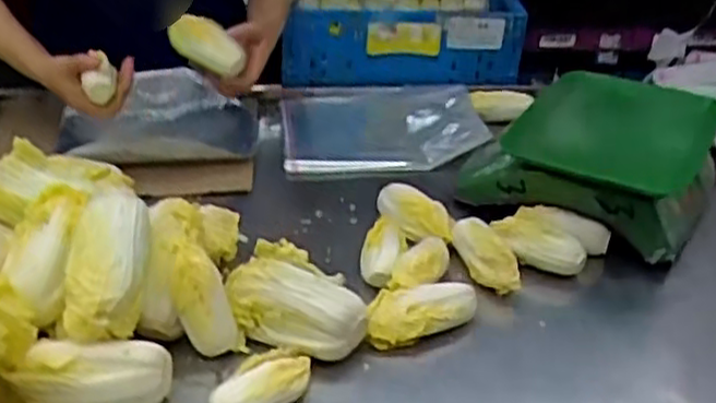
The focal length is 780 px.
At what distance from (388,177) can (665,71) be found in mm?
409

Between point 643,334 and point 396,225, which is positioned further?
point 396,225

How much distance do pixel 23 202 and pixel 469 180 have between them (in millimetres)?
532

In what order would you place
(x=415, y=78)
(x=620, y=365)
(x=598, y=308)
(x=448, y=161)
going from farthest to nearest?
(x=415, y=78), (x=448, y=161), (x=598, y=308), (x=620, y=365)

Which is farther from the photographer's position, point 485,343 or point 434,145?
point 434,145

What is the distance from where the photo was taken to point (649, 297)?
2.836 ft

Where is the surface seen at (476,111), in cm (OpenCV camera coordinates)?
(18.7, -14.1, 124.2)

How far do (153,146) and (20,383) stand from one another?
480mm

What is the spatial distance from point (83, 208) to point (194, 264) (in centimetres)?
13.8

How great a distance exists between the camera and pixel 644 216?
88.1cm

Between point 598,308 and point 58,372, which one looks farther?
point 598,308

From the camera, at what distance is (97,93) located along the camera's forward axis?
3.385 ft

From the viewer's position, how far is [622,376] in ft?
2.493

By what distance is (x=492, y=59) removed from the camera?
1.219 meters

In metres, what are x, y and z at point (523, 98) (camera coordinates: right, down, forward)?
(0.256, -0.158, 1.216)

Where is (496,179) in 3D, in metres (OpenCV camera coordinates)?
(0.170, -0.027, 0.967)

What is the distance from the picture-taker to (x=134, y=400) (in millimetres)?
719

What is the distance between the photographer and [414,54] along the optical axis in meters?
1.297

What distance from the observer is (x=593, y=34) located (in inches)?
44.51

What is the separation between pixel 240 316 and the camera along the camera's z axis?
805mm

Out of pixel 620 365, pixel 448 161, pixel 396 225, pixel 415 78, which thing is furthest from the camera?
pixel 415 78

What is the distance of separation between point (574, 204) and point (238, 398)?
458mm

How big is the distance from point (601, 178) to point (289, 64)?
0.683 m
